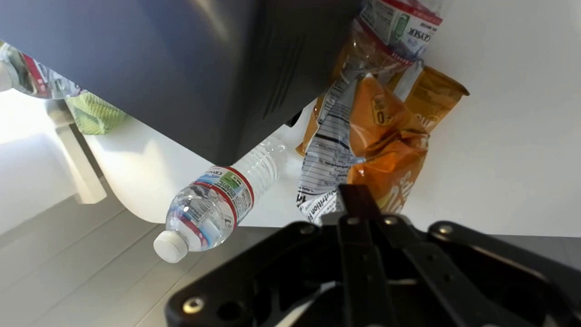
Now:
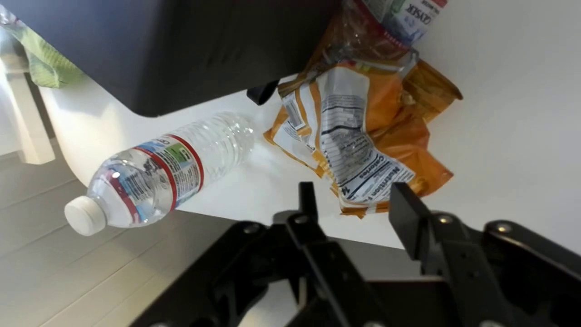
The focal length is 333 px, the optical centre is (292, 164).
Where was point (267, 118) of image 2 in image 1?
[297, 133]
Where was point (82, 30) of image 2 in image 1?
[171, 112]
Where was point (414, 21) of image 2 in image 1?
[416, 41]
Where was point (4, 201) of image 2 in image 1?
[68, 240]
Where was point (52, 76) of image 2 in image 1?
[97, 124]
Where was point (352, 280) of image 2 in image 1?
on the gripper
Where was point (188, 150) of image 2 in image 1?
[238, 176]
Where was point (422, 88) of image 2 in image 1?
[432, 91]
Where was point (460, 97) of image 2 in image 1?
[467, 93]
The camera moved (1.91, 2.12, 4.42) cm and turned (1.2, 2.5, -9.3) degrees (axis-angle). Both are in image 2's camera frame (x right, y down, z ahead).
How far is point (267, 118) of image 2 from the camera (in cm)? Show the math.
Match in image 1: (297, 133)
Lens distortion: small
Corrected for the turn = (297, 133) rotated by (-1.2, -2.5, 9.3) degrees = (287, 140)
Parallax in y = 140 - 118 = 22 px
Pixels from centre = 140 - 164 = -24 px
Depth = (focal length * move down - pixels from centre * move ahead) / parallax = (333 * 2.12 - (-24) * 4.42) / 22 = (705.96 - (-106.08)) / 22 = 812.04 / 22 = 36.9 cm
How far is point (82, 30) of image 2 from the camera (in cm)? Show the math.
Match in image 1: (171, 112)
Lens distortion: small
Corrected for the turn = (171, 112) rotated by (-1.2, -2.5, 9.3) degrees = (164, 98)
Parallax in x = 164 - 82 = 82 px
Pixels from centre = 164 - 292 = -128 px
Depth = (focal length * move right - pixels from centre * move ahead) / parallax = (333 * 1.91 - (-128) * 4.42) / 82 = (636.03 - (-565.76)) / 82 = 1201.79 / 82 = 14.7 cm
